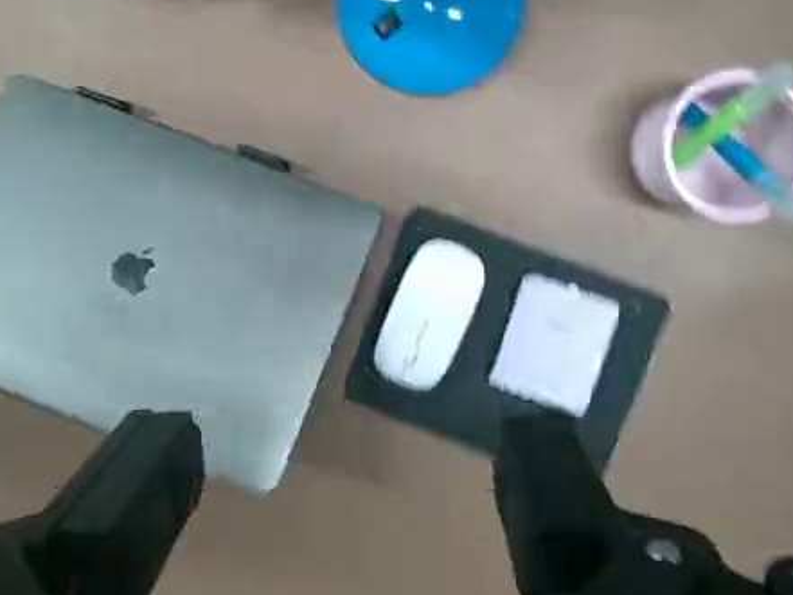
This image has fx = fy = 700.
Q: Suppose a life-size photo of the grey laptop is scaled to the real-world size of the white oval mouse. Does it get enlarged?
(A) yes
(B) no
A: (B)
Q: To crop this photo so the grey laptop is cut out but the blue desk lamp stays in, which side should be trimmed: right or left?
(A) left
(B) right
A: (A)
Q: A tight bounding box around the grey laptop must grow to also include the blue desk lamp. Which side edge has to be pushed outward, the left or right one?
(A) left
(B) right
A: (B)
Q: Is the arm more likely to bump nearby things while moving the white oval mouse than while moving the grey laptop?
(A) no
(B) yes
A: (A)
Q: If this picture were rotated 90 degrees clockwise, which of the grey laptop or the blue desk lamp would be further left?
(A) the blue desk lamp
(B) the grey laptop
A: (B)
